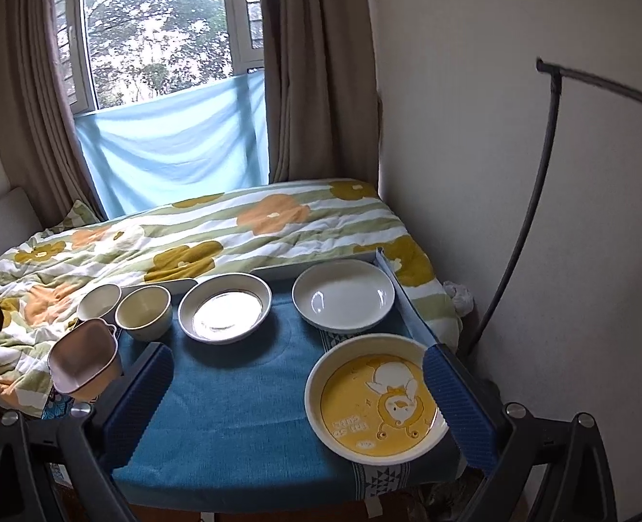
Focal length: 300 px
Point (391, 233) appears at a camera distance of 109.2 cm.
Straight-line distance, point (310, 149) to point (346, 95): 39.6 cm.
Point (519, 188) is at a depth of 67.0 cm.
Point (347, 489) is at a depth of 31.1 cm.
Point (350, 326) has a depth from the camera of 52.7 cm.
The range from the camera to point (55, 253) is 106.2 cm.
The z-distance from the camera to point (346, 95) is 152.4 cm.
The actual distance between point (391, 233) and point (55, 253) is close to 161.4 cm.
